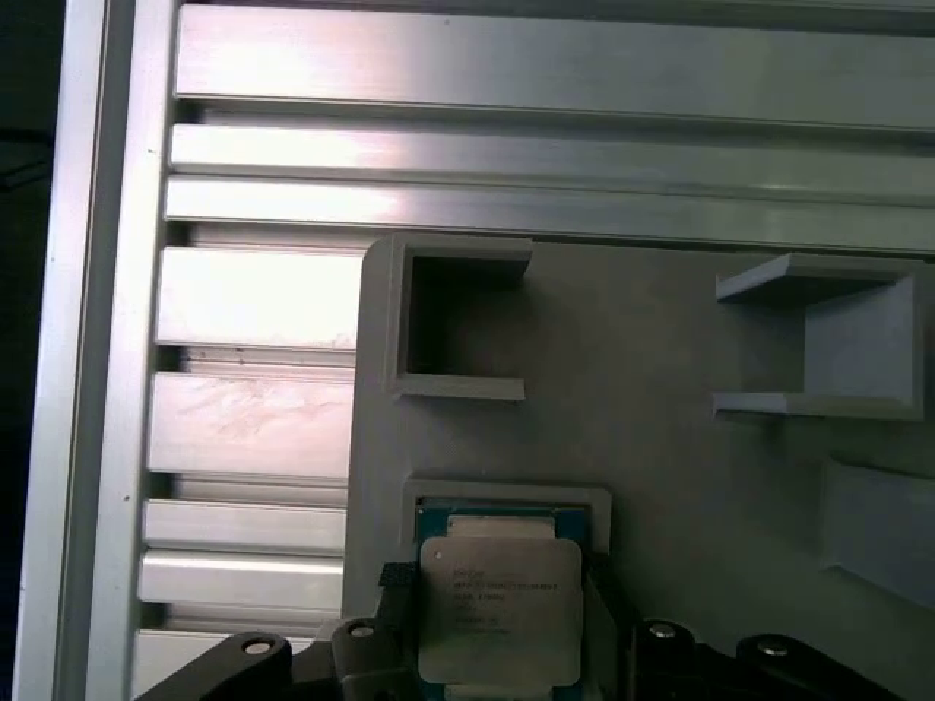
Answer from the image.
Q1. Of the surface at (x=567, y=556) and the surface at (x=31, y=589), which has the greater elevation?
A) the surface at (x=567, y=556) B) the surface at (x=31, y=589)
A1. A

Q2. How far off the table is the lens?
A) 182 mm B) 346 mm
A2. A

